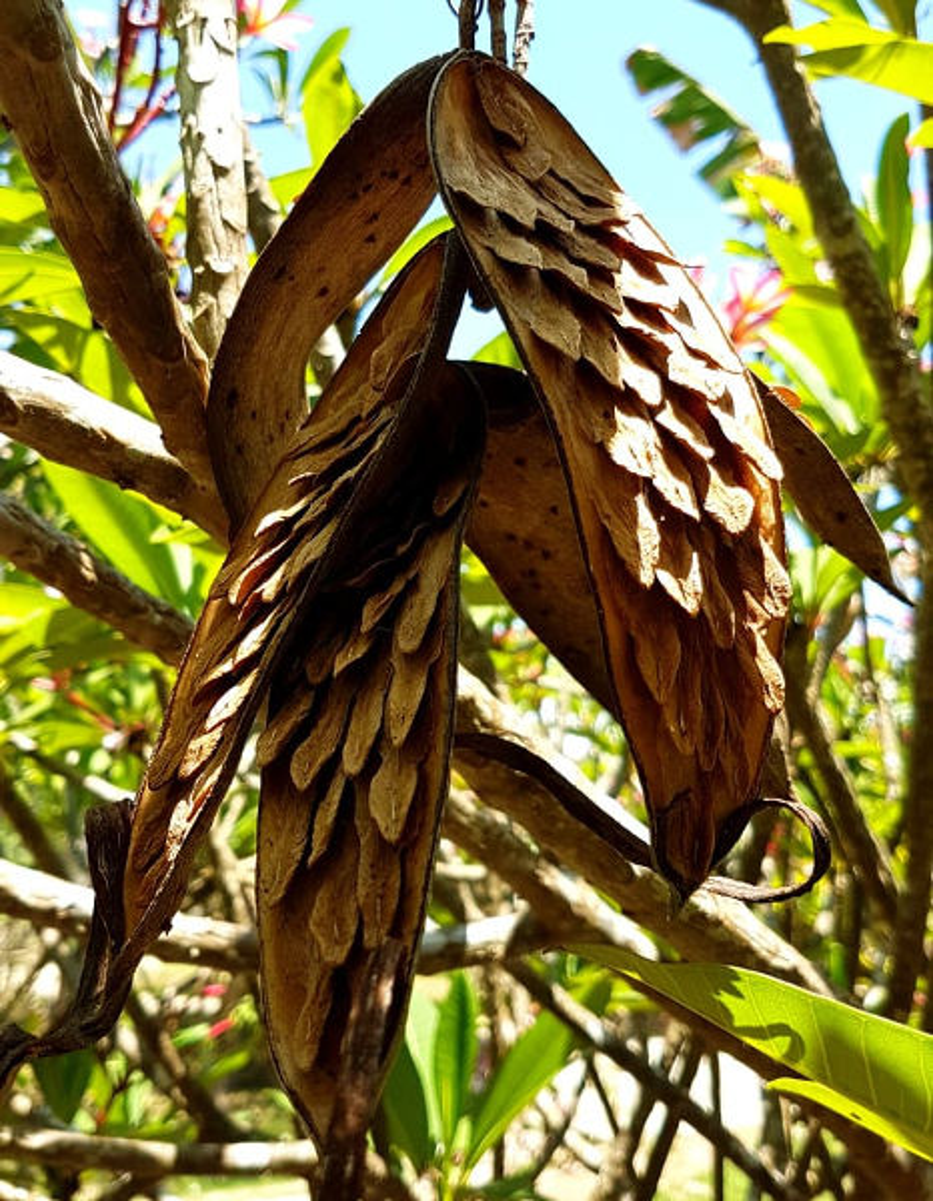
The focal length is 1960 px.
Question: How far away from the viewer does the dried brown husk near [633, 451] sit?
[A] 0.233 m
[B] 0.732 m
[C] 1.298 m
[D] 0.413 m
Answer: D

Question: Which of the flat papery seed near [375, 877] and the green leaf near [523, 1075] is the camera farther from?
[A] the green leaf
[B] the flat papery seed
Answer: A

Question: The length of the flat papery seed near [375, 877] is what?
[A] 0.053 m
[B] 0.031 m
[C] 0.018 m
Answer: B

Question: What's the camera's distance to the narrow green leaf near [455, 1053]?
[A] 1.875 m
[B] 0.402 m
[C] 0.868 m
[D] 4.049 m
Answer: C

